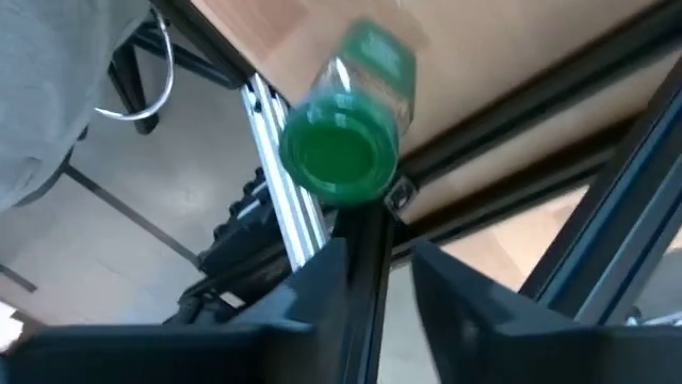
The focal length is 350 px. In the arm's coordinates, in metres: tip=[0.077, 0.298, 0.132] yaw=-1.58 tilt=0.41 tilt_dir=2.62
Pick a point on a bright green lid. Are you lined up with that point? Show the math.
Bright green lid: at (339, 137)
Going straight down, the gripper lands at: (396, 165)
Offset right in the image ≈ -0.024 m
Offset up in the image ≈ 0.011 m
Image right, in the arm's axes = (cos(yaw), sin(yaw)) = (cos(-1.58), sin(-1.58)) = (-0.009, -1.000)
Image up, in the arm's axes = (-sin(yaw), cos(yaw)) = (1.000, -0.009)
Move = offset right × image right + offset up × image up = -0.024 × (-0.009, -1.000) + 0.011 × (1.000, -0.009) = (0.011, 0.024) m
Target = tip + move = (0.077, 0.298) + (0.011, 0.024) = (0.088, 0.322) m
Length of the move = √(0.011² + 0.024²) = 0.026 m
Lined up (within 0.02 m)? 0.026 ≥ 0.02, so no
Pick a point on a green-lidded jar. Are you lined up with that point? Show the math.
Green-lidded jar: at (352, 118)
Going straight down, the gripper lands at: (396, 165)
Offset right in the image ≈ -0.019 m
Offset up in the image ≈ 0.019 m
Image right, in the arm's axes = (cos(yaw), sin(yaw)) = (cos(-1.58), sin(-1.58)) = (-0.009, -1.000)
Image up, in the arm's axes = (-sin(yaw), cos(yaw)) = (1.000, -0.009)
Move = offset right × image right + offset up × image up = -0.019 × (-0.009, -1.000) + 0.019 × (1.000, -0.009) = (0.019, 0.019) m
Target = tip + move = (0.077, 0.298) + (0.019, 0.019) = (0.096, 0.317) m
Length of the move = √(0.019² + 0.019²) = 0.027 m
Lined up (within 0.02 m)? 0.027 ≥ 0.02, so no
